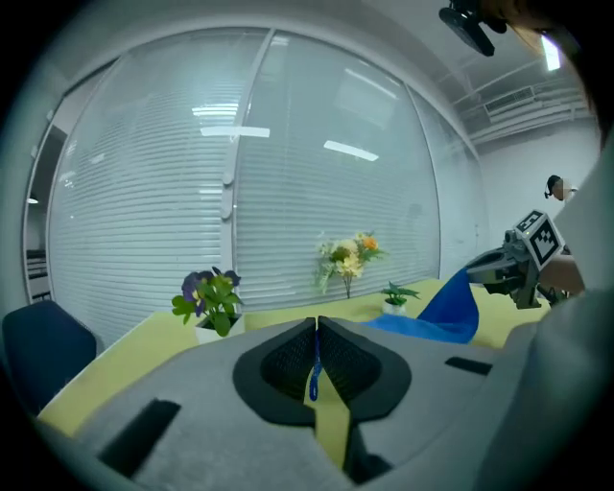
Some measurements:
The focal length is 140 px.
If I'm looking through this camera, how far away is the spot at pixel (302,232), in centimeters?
45.1 cm
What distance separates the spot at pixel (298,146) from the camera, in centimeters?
44.2 cm
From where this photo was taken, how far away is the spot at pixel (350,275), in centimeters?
41.6 cm
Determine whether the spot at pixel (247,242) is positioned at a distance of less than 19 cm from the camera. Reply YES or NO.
NO
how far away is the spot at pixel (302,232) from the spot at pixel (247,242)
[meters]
0.167 m
